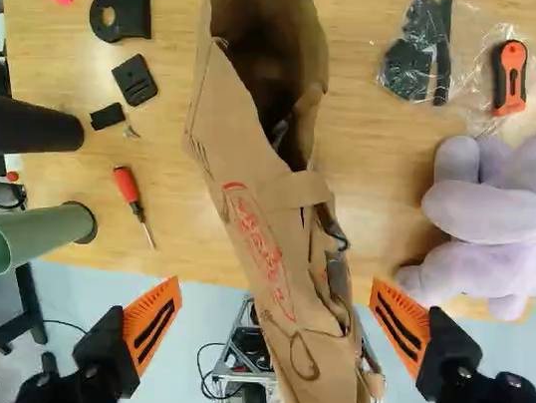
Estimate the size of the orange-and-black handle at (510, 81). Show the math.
Real size ≈ 10.4 cm
Edges: (510, 40), (510, 113)
Size in the image = 113 - 40 = 73 px
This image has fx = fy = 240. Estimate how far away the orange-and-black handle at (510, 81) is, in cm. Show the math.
Depth = focal length · real size / size in the image = 240 · 10.4 / 73 = 34.2 cm
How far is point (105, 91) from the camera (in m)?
0.42
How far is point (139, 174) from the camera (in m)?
0.46
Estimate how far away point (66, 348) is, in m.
1.56
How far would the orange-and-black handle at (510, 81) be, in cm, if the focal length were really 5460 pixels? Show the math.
Depth = focal length · real size / size in the image = 5460 · 10.4 / 73 = 777.9 cm
